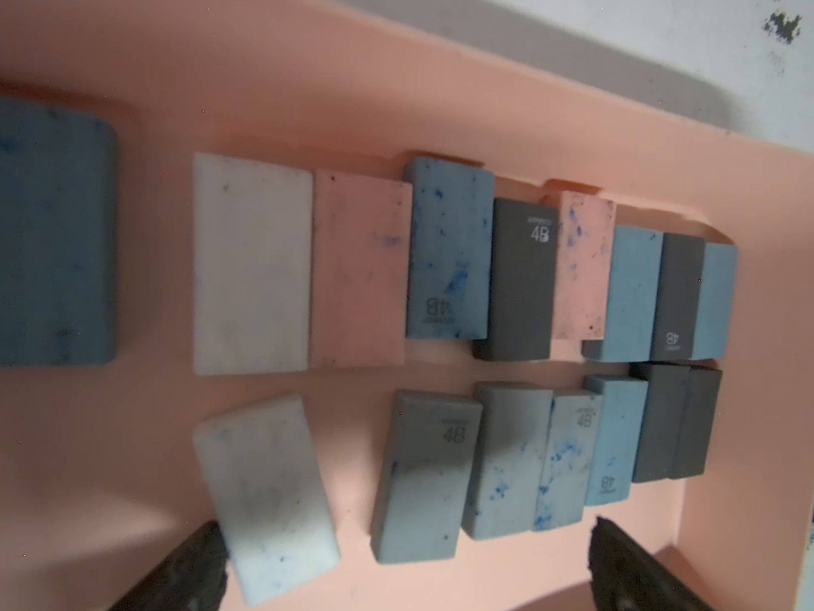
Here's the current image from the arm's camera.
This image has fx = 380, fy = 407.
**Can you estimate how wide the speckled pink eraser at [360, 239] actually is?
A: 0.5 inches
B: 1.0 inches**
B: 1.0 inches

